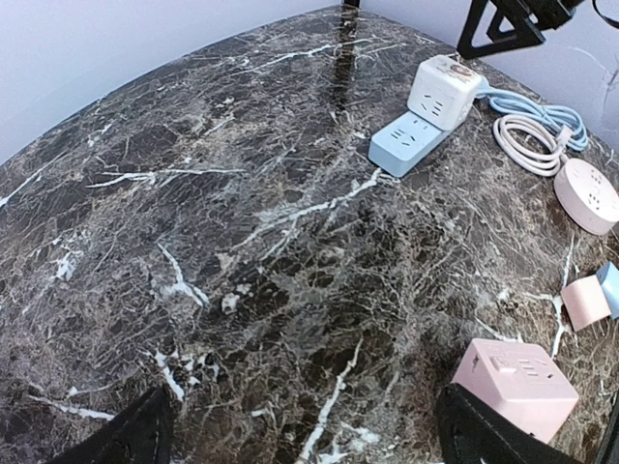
| the pink cube near (515, 377) offset left or right of the jaws | 11.2 cm to the right |
| the white square socket block near (443, 91) offset left or right of the jaws | 13.4 cm to the right |
| forward TCP travel left to the white square socket block near (443, 91) | 25.3 cm |
